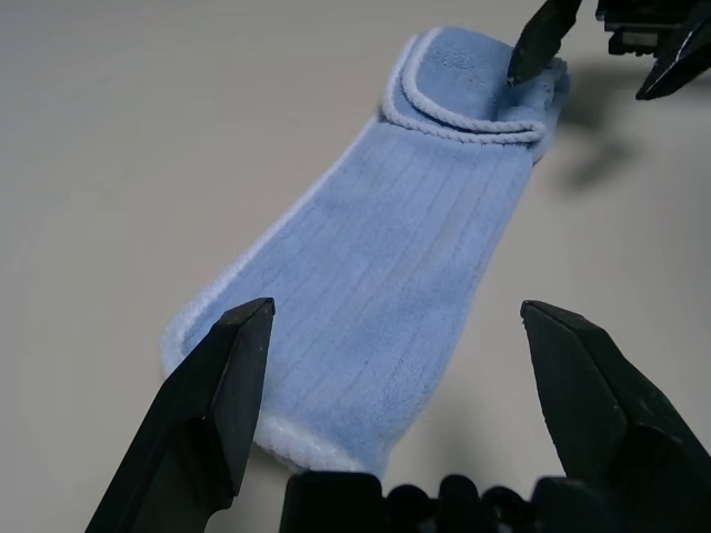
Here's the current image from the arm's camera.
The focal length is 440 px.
farther from camera (pixel (702, 110) vs the towel at (390, 267)) ... pixel (702, 110)
farther object (pixel (334, 171) | pixel (87, 324)) ... pixel (334, 171)
point-to-point distance pixel (510, 356)–the towel at (390, 267) ... 6.5cm
closer one (pixel (271, 369), pixel (263, 335)) ... pixel (263, 335)
3D dist pixel (334, 171) to pixel (263, 335) ... 15.5cm
3D distance between pixel (702, 110) and pixel (87, 324) ... 39.8cm
